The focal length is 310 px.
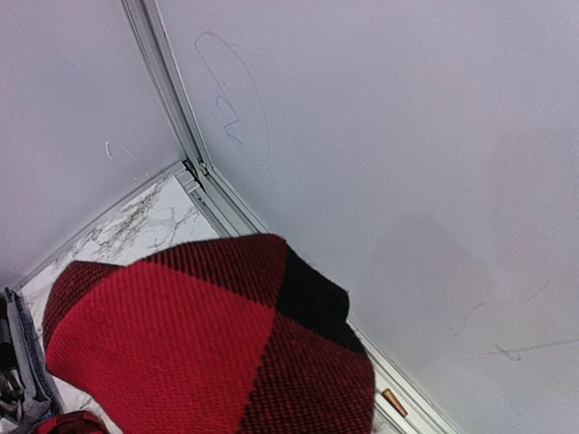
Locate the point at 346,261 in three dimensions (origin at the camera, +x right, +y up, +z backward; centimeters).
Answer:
(5.8, -4.2, -27.5)

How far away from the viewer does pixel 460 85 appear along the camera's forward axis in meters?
0.091

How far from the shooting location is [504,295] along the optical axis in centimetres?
12.6

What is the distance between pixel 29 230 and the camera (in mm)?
360

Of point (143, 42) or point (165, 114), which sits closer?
point (143, 42)

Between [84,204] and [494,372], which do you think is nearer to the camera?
[494,372]

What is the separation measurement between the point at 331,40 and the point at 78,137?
361 millimetres

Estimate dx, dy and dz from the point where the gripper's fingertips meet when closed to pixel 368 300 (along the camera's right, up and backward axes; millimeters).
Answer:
(82, -31, -190)

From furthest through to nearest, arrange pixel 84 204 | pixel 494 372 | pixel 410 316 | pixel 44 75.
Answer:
1. pixel 84 204
2. pixel 44 75
3. pixel 410 316
4. pixel 494 372

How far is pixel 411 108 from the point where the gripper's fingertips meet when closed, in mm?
112

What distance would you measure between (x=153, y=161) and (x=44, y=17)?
0.276 metres

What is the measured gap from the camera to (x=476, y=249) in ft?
0.425

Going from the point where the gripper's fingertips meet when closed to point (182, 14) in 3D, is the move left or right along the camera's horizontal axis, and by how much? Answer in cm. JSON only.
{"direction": "left", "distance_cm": 9.2}

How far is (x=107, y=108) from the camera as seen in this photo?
34.6 cm

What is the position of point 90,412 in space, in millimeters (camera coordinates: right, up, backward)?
(-238, -247, -284)

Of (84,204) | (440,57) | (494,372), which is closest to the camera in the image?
(440,57)

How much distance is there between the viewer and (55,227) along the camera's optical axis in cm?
39.3

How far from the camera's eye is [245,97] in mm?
244

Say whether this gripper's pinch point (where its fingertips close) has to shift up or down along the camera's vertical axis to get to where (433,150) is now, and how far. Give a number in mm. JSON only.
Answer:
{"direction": "up", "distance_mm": 79}

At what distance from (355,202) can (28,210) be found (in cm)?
43.1

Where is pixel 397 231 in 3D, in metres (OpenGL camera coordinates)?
(0.070, -0.011, -0.180)

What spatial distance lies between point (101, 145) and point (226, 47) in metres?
0.264

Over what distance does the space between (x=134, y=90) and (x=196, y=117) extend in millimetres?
96

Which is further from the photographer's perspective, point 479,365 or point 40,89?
point 40,89

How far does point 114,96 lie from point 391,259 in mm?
370

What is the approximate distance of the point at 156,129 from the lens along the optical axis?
42.3 cm

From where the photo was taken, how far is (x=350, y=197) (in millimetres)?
205
